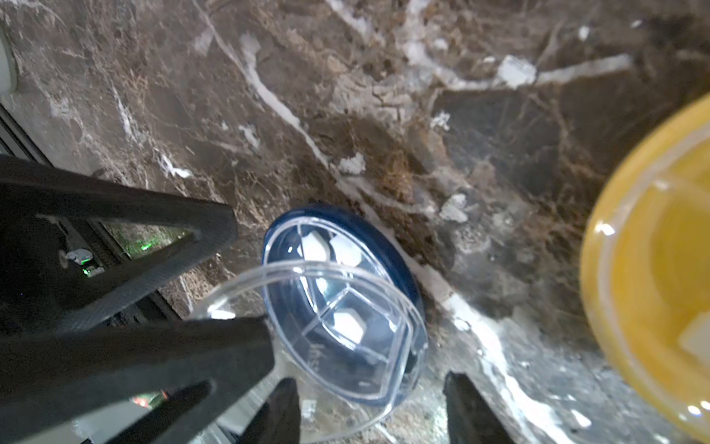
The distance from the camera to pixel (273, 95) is 0.131 m.
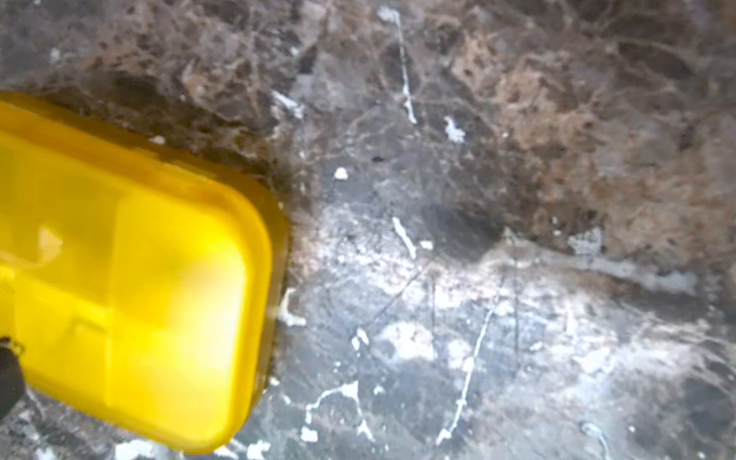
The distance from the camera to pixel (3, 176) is 0.146 m.
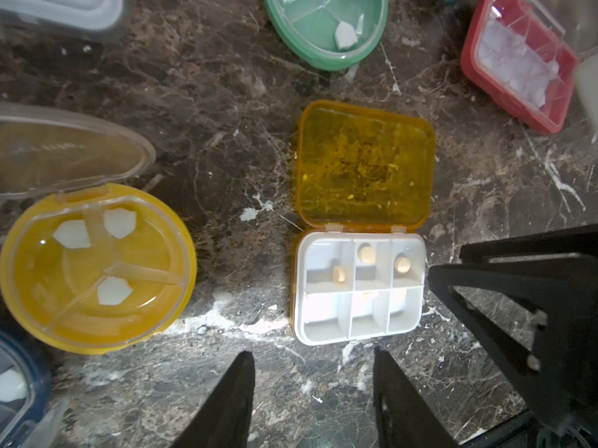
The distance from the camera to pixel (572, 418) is 0.092 m.
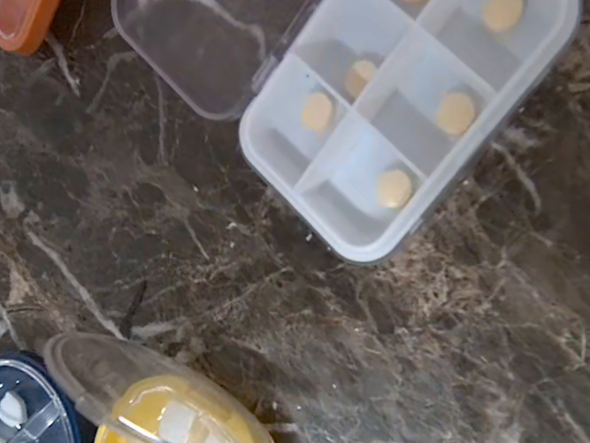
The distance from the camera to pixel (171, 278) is 0.231 m.
